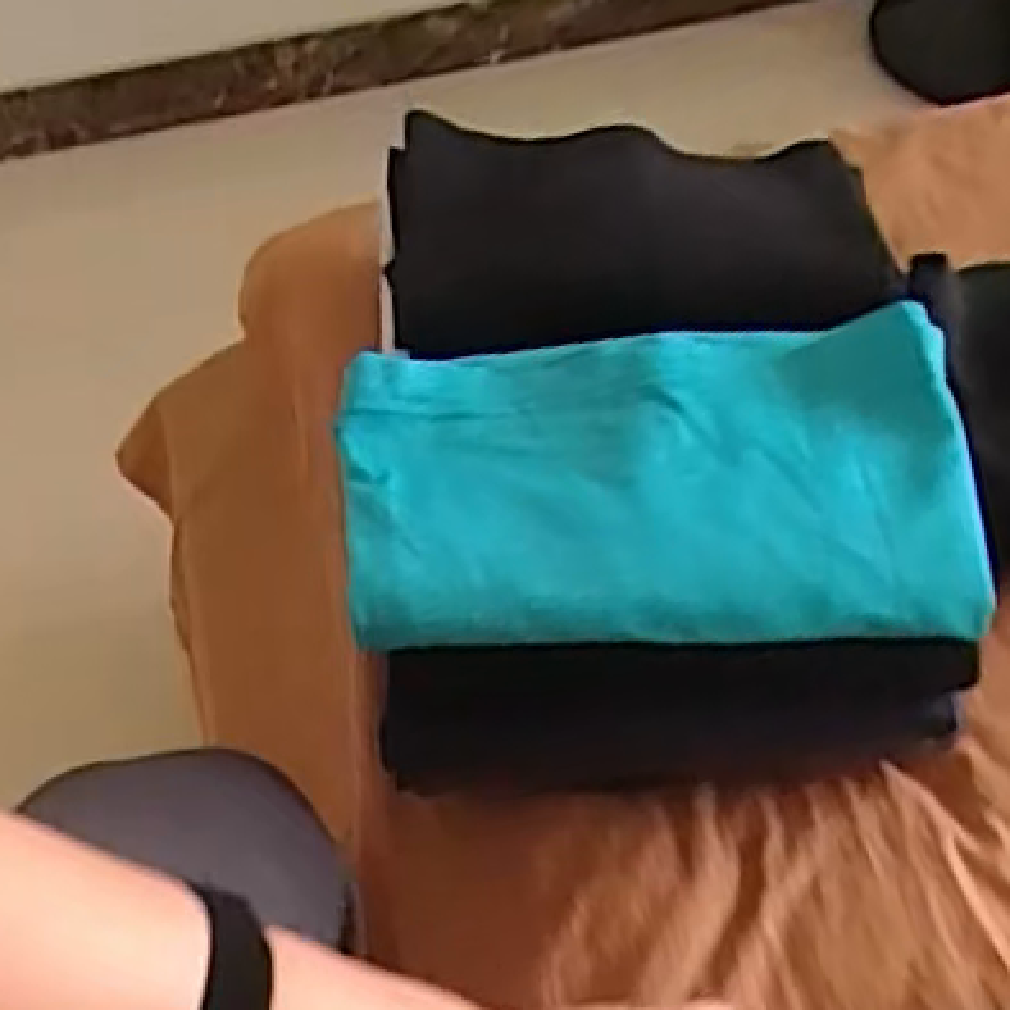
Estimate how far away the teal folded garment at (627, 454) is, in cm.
56.9
